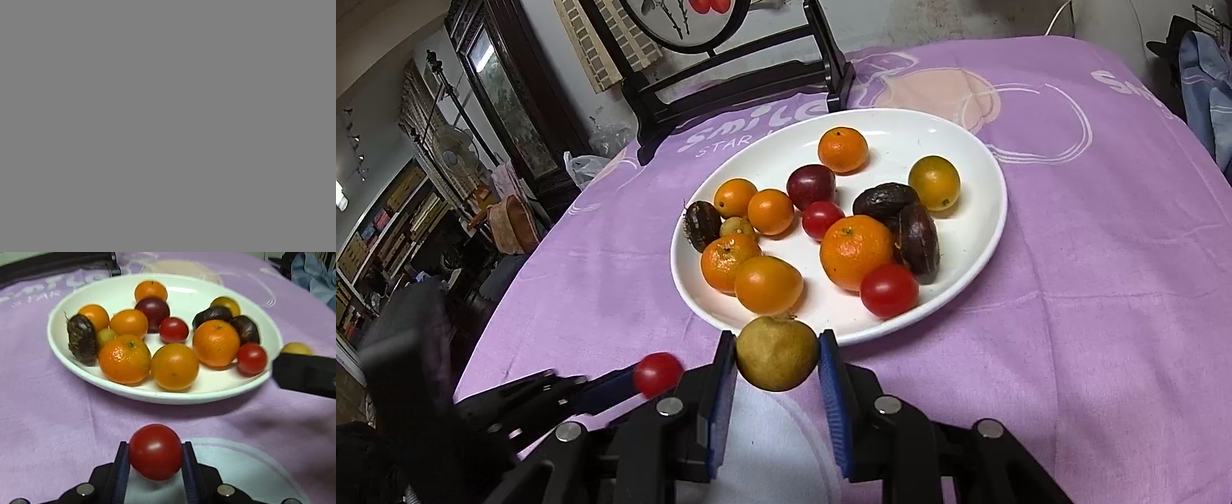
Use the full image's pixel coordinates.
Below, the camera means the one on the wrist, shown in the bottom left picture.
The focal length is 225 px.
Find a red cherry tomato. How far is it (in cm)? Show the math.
Location: (156, 450)
Opposite edges: (156, 423), (156, 480)
Apparent size = 480 - 423 = 57 px
Actual size ≈ 2.9 cm
Distance = focal length × actual size / apparent size = 225 × 2.9 / 57 = 11.4 cm
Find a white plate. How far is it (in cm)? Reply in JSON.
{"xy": [81, 374], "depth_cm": 15.5}
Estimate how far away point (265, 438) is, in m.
0.165
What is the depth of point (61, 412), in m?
0.175
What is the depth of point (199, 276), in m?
0.382
